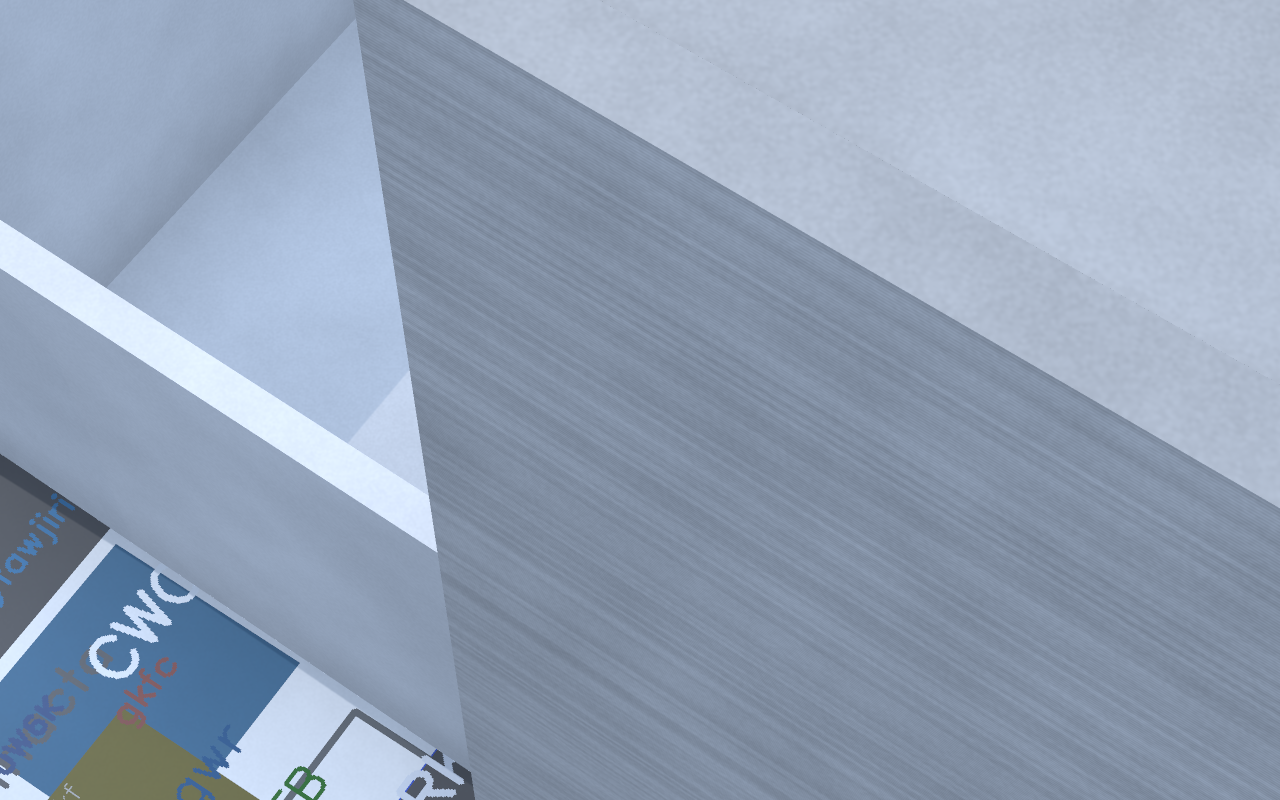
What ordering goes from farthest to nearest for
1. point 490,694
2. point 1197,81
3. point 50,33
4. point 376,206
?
point 376,206
point 50,33
point 490,694
point 1197,81

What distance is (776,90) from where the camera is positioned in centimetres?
23.1

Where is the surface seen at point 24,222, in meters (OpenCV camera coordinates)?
(-0.135, -0.039, 0.530)

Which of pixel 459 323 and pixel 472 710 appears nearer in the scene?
pixel 459 323

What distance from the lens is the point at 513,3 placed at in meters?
0.235

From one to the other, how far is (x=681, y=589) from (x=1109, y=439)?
102 millimetres

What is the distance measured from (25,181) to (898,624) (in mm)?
301

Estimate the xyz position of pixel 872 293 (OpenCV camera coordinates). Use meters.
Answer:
(0.022, -0.010, 0.224)

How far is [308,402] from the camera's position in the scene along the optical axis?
0.564 metres

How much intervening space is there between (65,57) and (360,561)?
0.135 meters

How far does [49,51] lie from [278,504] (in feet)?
0.382

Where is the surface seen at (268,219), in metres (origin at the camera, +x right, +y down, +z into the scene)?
(-0.091, -0.044, 0.587)

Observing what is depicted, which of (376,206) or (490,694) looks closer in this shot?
(490,694)

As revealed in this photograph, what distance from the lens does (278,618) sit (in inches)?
20.59

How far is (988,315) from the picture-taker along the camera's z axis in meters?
0.219

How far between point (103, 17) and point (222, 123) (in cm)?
7.3

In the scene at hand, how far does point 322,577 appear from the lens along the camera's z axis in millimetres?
478

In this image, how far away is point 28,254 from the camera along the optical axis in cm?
45.0

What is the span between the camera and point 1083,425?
8.66 inches

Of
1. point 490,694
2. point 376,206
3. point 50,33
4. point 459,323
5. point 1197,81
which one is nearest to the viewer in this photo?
point 1197,81

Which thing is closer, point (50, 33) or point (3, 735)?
point (50, 33)

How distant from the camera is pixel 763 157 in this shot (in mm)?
227

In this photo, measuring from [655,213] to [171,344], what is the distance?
222mm
